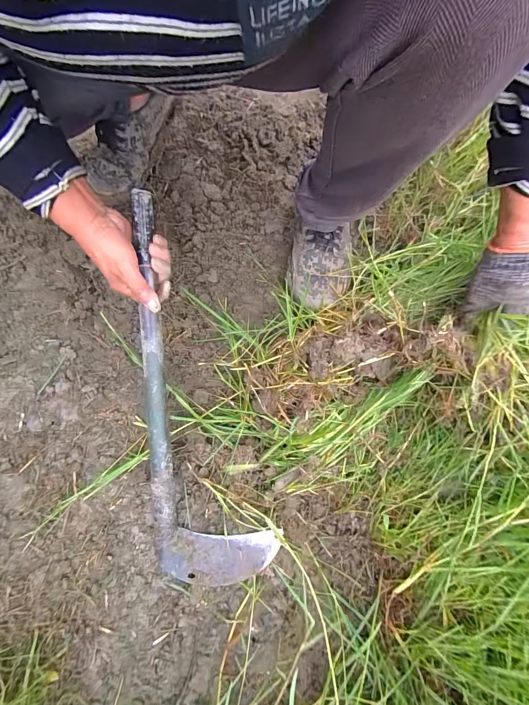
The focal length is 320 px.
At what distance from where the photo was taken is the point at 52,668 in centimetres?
35.5

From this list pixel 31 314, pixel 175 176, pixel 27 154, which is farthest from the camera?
pixel 175 176

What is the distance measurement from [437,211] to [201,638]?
2.215 ft

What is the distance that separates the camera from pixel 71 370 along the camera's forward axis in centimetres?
42.6

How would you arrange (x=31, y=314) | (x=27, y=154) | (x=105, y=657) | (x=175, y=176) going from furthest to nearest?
(x=175, y=176) > (x=31, y=314) > (x=105, y=657) > (x=27, y=154)

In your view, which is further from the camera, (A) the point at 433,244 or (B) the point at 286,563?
(A) the point at 433,244

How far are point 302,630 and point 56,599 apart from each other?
29.5 cm

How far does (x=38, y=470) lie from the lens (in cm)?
39.3

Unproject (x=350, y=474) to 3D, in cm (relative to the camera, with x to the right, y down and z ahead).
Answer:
(11.3, 16.0, 42.7)

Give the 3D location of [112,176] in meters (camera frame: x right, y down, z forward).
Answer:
(-0.259, -0.301, 0.540)

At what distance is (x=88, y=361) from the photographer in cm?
43.7

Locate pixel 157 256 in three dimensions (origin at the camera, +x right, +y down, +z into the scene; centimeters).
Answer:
(-13.0, -11.8, 38.7)

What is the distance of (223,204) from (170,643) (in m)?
0.63

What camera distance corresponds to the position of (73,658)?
0.36m

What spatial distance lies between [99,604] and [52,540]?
9.3 centimetres

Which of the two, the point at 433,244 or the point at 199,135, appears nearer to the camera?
the point at 433,244

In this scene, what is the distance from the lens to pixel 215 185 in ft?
1.87

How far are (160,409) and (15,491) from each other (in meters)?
0.20

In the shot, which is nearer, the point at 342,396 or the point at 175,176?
the point at 342,396

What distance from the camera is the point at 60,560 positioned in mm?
373

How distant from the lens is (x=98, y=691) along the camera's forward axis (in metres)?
0.36

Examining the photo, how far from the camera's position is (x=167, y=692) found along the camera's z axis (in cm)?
36.9

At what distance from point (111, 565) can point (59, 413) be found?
19.8cm
